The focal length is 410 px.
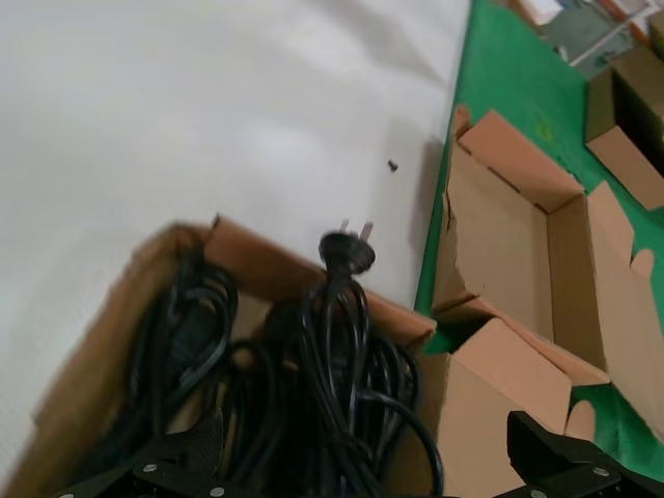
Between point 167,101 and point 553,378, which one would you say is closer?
point 167,101

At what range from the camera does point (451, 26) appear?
0.645 metres

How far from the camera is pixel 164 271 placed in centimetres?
24.5

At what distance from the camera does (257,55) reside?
40.7 cm

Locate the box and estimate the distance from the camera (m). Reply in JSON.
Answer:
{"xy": [125, 301], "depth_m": 0.219}

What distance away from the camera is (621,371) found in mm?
418

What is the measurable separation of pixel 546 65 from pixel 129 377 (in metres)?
0.846

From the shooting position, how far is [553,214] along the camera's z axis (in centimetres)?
53.1

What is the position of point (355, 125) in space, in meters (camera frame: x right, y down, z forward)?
(0.022, -0.135, 0.432)

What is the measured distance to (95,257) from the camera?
260 mm

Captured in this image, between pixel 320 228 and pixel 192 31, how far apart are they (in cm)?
22.4

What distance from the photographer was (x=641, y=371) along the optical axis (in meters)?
0.473

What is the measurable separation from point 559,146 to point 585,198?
0.178 m

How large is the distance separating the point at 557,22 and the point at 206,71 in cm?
440.1

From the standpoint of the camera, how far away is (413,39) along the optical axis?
56.7cm

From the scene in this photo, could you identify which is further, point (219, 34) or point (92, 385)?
point (219, 34)

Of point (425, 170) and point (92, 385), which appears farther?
point (425, 170)

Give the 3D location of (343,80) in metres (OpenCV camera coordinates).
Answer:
(0.011, -0.192, 0.456)
